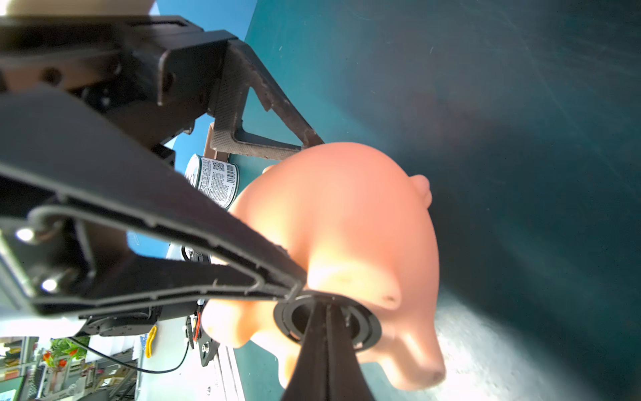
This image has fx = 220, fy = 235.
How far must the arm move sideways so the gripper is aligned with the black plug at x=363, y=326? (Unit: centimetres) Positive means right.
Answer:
1.7
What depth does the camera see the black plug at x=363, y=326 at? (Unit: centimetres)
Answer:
8.9
